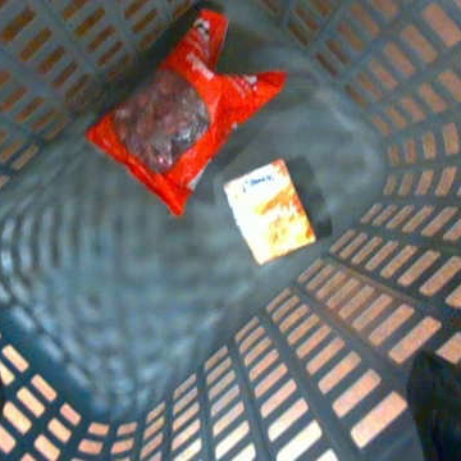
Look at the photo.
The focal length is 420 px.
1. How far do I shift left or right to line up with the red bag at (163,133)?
Left 1.4 in
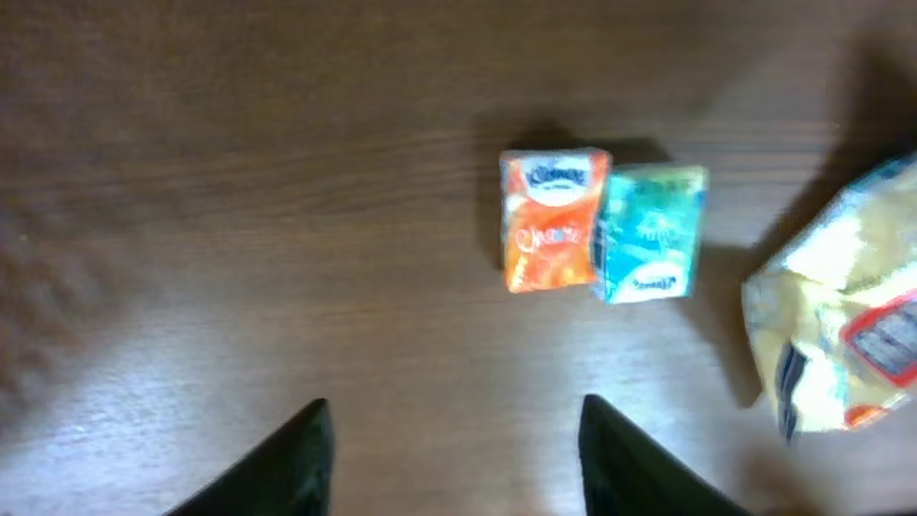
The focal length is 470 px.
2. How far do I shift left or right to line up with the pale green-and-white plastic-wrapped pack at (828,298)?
Right 9.1 in
